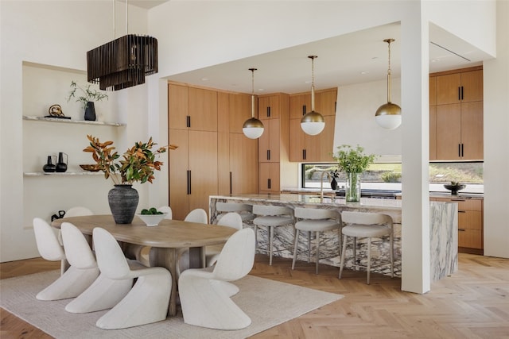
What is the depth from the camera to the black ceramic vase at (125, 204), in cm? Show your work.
Edges: (122, 184), (122, 224)
Real size across the view ≈ 38.4 cm
Size in the image = 224 - 184 = 40 px
Focal length ≈ 460 px
Distance = focal length × real size / size in the image = 460 × 38.4 / 40 = 441.6 cm
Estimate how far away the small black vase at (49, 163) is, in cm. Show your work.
Edges: (49, 155), (49, 172)
Real size across the view ≈ 24.5 cm
Size in the image = 172 - 155 = 17 px
Distance = focal length × real size / size in the image = 460 × 24.5 / 17 = 662.9 cm
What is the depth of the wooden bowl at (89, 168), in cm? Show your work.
Edges: (79, 166), (99, 170)
Real size across the view ≈ 30.5 cm
Size in the image = √((99 - 79)² + (170 - 166)²) = 20 px
Distance = focal length × real size / size in the image = 460 × 30.5 / 20 = 701.5 cm
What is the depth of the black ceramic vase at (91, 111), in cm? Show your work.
Edges: (90, 101), (90, 121)
Real size across the view ≈ 29.9 cm
Size in the image = 121 - 101 = 20 px
Distance = focal length × real size / size in the image = 460 × 29.9 / 20 = 687.7 cm
